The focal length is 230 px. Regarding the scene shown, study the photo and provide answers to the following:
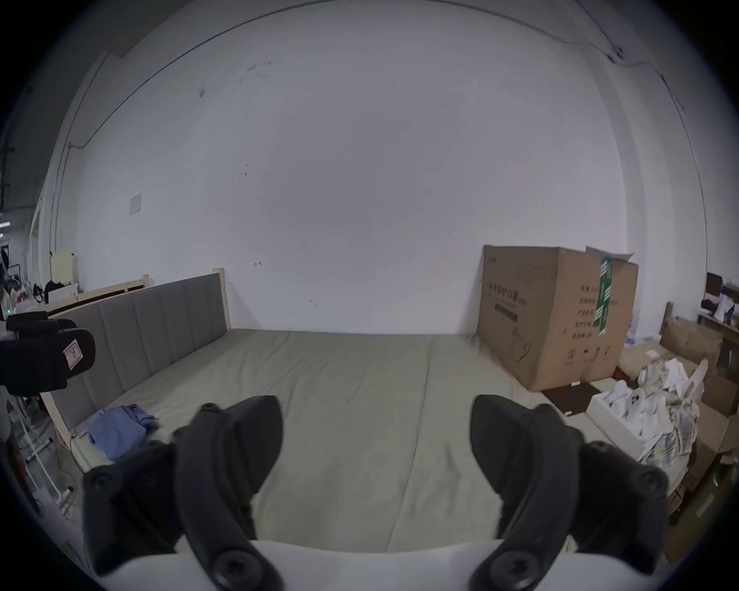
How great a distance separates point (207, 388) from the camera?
25.06 inches

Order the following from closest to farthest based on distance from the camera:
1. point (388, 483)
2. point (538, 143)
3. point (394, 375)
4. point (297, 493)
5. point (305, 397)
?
1. point (297, 493)
2. point (388, 483)
3. point (305, 397)
4. point (394, 375)
5. point (538, 143)

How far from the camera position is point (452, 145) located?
1.018 m

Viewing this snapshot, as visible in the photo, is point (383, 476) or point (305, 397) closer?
point (383, 476)

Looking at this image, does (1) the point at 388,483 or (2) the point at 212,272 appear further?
(2) the point at 212,272

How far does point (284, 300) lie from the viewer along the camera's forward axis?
124.7cm

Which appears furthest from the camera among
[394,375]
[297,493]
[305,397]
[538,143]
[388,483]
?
[538,143]

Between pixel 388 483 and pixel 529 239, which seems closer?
pixel 388 483

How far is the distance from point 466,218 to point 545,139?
837 mm

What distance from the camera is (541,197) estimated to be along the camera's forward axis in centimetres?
102.3

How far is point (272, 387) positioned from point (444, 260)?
0.988 metres

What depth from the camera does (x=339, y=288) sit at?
3.991 ft

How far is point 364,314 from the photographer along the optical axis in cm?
123.3

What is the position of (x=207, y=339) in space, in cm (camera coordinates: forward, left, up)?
(104.8, 89.2, -23.8)

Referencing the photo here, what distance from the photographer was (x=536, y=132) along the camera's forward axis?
36.39 inches

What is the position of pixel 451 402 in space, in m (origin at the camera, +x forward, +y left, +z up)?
(0.625, -0.251, -0.328)

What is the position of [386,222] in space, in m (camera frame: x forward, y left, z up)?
(1.136, -0.087, 0.377)

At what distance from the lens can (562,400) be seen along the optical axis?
1.748ft

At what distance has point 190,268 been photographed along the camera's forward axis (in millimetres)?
1252

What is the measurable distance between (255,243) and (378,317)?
0.820m

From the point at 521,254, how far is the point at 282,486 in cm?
103.1

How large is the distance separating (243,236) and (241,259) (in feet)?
0.447

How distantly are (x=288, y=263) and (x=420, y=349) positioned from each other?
0.829 metres
